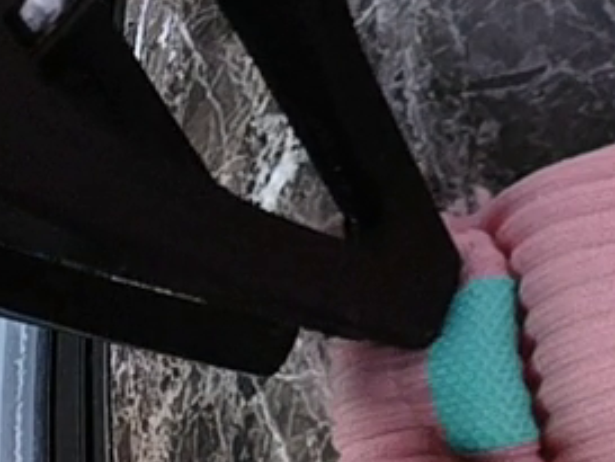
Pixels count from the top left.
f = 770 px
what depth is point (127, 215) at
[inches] 2.7 inches
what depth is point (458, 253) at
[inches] 4.1 inches
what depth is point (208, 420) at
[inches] 6.7 inches
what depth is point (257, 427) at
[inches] 6.1 inches
